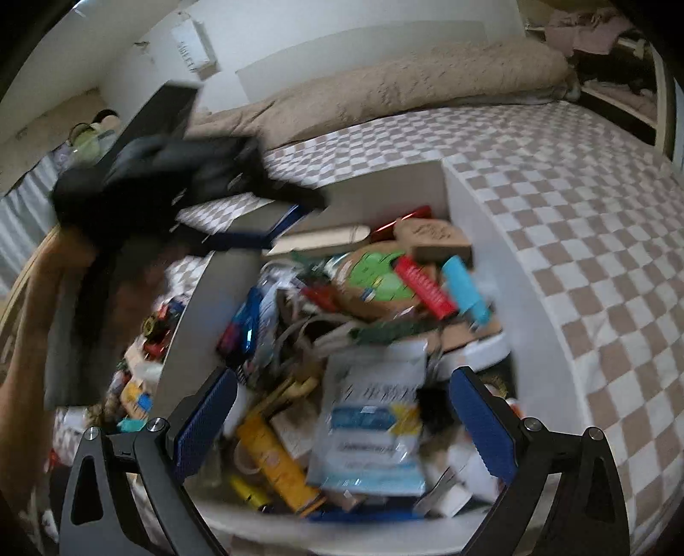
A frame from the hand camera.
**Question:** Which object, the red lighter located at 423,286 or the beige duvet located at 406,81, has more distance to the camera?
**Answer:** the beige duvet

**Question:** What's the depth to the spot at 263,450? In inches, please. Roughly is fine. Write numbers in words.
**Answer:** six inches

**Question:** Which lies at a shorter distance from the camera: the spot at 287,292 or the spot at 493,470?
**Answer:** the spot at 493,470

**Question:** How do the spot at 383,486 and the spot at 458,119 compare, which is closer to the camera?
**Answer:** the spot at 383,486

